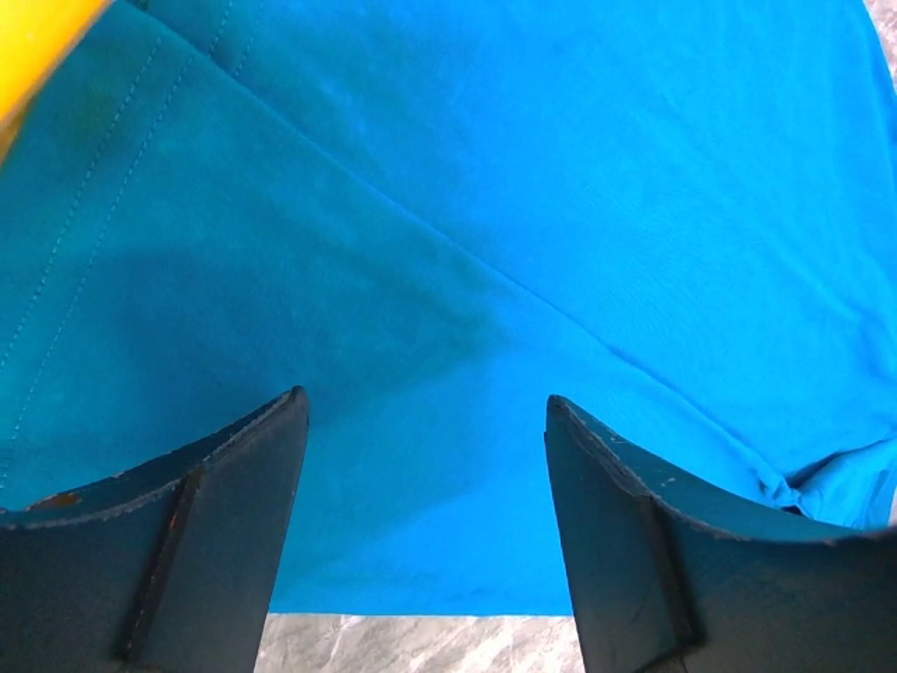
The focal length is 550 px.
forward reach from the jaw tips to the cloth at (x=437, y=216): 2.3 in
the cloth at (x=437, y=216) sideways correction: Right 0.1 in
